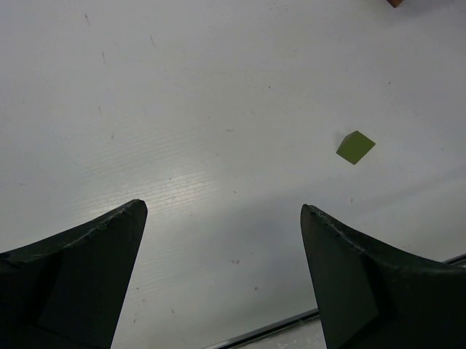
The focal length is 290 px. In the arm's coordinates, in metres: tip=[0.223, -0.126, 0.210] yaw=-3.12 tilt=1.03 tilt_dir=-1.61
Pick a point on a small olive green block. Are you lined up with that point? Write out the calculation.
Small olive green block: pixel (357, 145)
Going straight down, the gripper lands at: (212, 215)
Gap right in the picture ≈ 0.176 m
Gap up in the picture ≈ 0.087 m
Picture right, in the arm's axes = (cos(yaw), sin(yaw)) = (cos(-3.12), sin(-3.12)) = (-1.000, -0.022)
Picture up, in the arm's axes = (-sin(yaw), cos(yaw)) = (0.022, -1.000)
Move = gap right × picture right + gap up × picture up = 0.176 × (-1.000, -0.022) + 0.087 × (0.022, -1.000) = (-0.174, -0.091) m
Target = tip + move = (0.223, -0.126) + (-0.174, -0.091) = (0.049, -0.217) m
Distance to move = √((-0.174)² + (-0.091)²) = 0.196 m
Lined up (within 0.02 m)? 0.196 ≥ 0.02, so no
